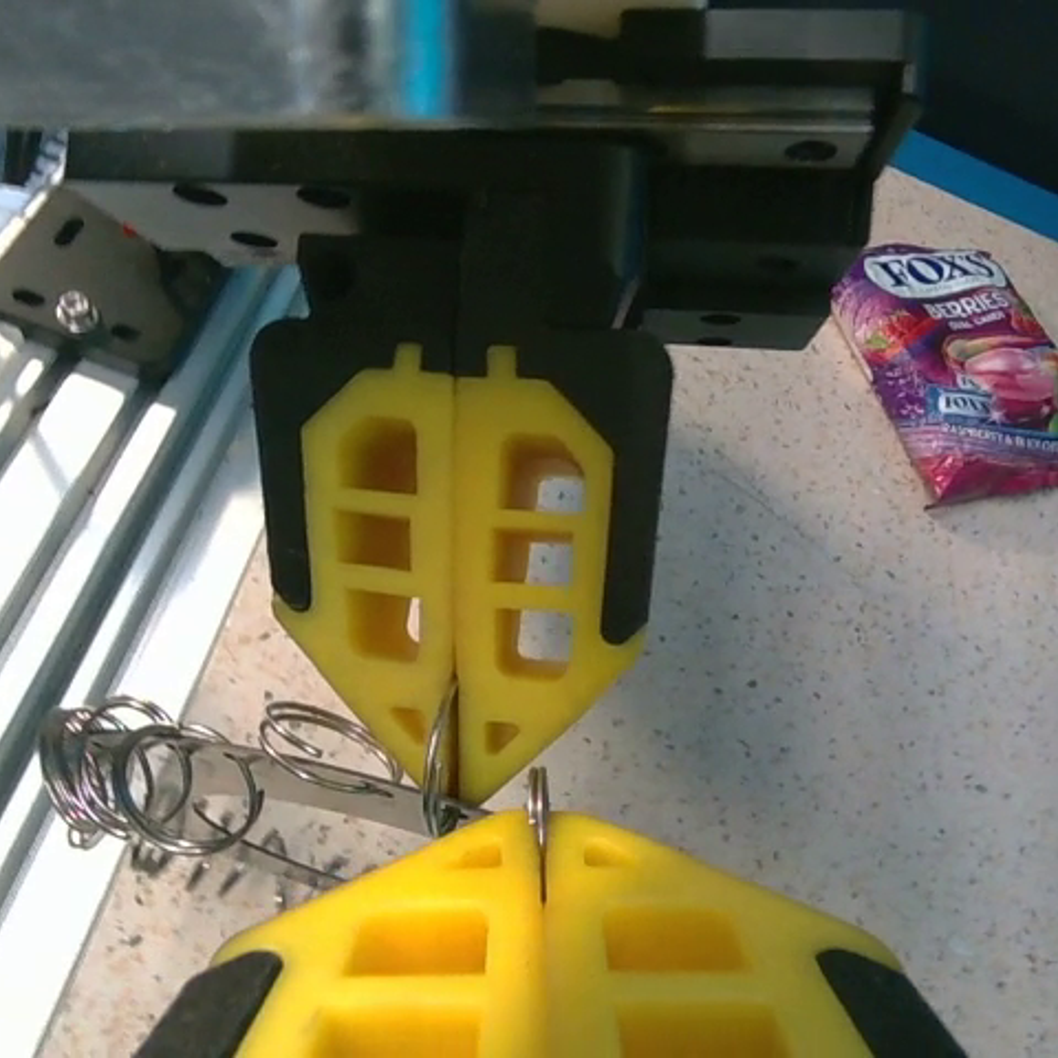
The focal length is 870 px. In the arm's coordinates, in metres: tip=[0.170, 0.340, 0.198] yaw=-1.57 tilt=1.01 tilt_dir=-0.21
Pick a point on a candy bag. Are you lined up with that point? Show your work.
Candy bag: pixel (986, 406)
Where the gripper would land, going straight down: (336, 964)
Error right in the picture ≈ 0.275 m
Error up in the picture ≈ 0.242 m
Picture right, in the arm's axes = (cos(yaw), sin(yaw)) = (cos(-1.57), sin(-1.57)) = (0.001, -1.000)
Picture up, in the arm's axes = (-sin(yaw), cos(yaw)) = (1.000, 0.001)
Move = error right × picture right + error up × picture up = 0.275 × (0.001, -1.000) + 0.242 × (1.000, 0.001) = (0.242, -0.275) m
New position = tip + move = (0.170, 0.340) + (0.242, -0.275) = (0.412, 0.065) m
Length of the move = √(0.242² + (-0.275)²) = 0.366 m
Lined up (within 0.02 m)? 0.366 ≥ 0.02, so no
